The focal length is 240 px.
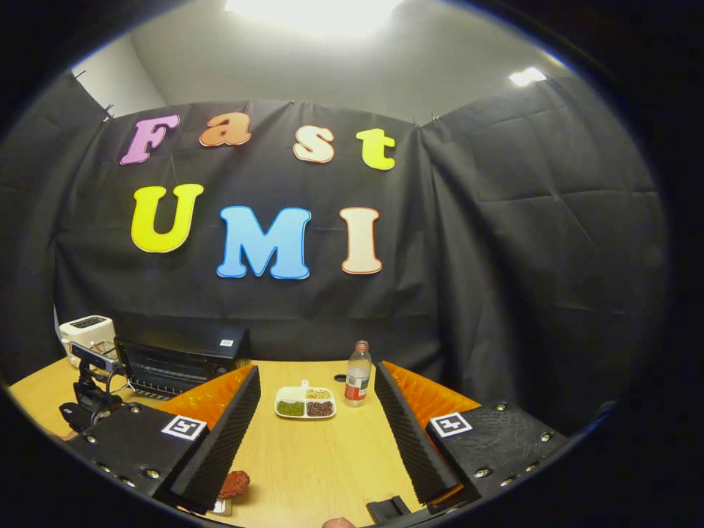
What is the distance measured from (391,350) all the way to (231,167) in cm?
104.1

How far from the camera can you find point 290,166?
830 millimetres

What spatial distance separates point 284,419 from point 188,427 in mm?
498

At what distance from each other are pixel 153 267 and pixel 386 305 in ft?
3.058

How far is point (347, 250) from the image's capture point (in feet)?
2.872

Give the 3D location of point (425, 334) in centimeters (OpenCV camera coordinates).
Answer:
(32.1, 33.3, 92.7)

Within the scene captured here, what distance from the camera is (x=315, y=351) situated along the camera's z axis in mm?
813

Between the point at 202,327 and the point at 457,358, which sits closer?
the point at 202,327

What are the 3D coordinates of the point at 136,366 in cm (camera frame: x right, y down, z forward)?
(-51.9, 29.3, 34.1)

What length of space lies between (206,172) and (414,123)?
1085mm

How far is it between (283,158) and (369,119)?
0.521 metres

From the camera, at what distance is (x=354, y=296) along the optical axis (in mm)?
874

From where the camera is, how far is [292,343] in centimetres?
79.6

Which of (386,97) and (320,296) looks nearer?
(320,296)

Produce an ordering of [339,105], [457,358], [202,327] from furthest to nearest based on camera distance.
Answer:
1. [339,105]
2. [457,358]
3. [202,327]

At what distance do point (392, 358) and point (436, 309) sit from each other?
11.78 inches

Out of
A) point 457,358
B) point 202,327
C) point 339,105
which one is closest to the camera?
point 202,327

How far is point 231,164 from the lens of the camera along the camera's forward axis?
757mm

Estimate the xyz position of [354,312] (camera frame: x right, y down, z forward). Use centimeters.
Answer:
(1.3, 20.8, 87.5)

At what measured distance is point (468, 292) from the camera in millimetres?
785

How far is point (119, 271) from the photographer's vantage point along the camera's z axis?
597mm

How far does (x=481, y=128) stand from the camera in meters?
0.735
